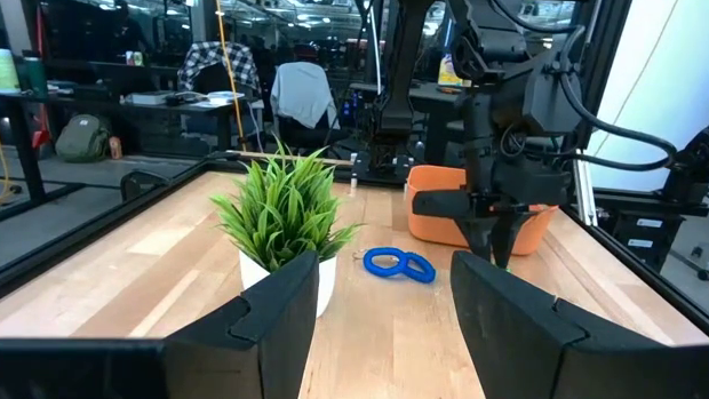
Ranking the point at (55, 206) and the point at (516, 126) by distance from the camera, which comes out farther? -> point at (55, 206)
Tell me by how much the point at (68, 204) is farther from the camera than the point at (423, 114). Use m. Just the number. -> 0.92
So how far away from us is the point at (624, 304) in this picture? Use m. Just the number. -> 0.42
Range to the point at (133, 20)? Use m. Just the number. -> 2.91
For this image, is the point at (580, 135) less than 0.34 meters away from the camera? -> No.
I'd like to know the distance between the point at (580, 135) and the point at (516, 126). Use m. Just the number. -> 0.41
Can you measure the point at (423, 114) to the point at (133, 20)? Use m. Just the number. -> 2.83
